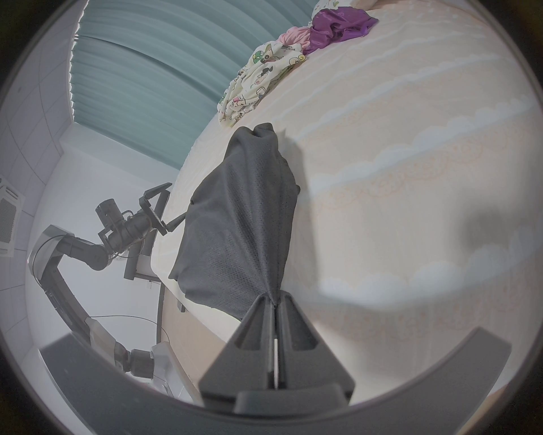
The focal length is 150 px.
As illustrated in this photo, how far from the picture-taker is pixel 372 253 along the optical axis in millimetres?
68

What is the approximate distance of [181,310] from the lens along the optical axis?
1.22 m

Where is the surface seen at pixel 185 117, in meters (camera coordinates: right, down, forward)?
(-1.096, -1.291, 1.474)

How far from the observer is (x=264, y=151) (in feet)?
0.40

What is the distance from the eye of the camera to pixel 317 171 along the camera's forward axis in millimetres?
114

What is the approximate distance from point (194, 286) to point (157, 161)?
120.53 inches

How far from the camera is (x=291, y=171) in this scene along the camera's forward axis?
0.14 m

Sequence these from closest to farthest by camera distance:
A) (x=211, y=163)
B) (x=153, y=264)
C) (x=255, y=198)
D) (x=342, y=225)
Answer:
(x=342, y=225) → (x=255, y=198) → (x=211, y=163) → (x=153, y=264)

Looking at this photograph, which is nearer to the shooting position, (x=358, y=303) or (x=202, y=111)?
(x=358, y=303)

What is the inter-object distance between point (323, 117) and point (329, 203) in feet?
0.33

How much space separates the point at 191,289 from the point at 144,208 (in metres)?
0.26

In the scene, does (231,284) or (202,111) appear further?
(202,111)

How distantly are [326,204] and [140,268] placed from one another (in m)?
2.93

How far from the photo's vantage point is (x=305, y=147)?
0.14 m

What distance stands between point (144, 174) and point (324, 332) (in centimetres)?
309.1

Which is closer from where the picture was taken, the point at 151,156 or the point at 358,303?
the point at 358,303

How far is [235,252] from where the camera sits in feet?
0.39

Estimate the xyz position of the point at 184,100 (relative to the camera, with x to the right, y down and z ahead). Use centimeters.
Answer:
(-100.9, -136.4, 125.4)

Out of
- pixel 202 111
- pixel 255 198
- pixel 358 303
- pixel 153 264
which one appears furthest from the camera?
pixel 202 111

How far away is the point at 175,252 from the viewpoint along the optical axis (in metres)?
0.40

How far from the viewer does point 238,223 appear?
114mm

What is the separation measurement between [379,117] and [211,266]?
7.76 inches

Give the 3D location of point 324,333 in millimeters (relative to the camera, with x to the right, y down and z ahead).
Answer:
(32, 69, 70)
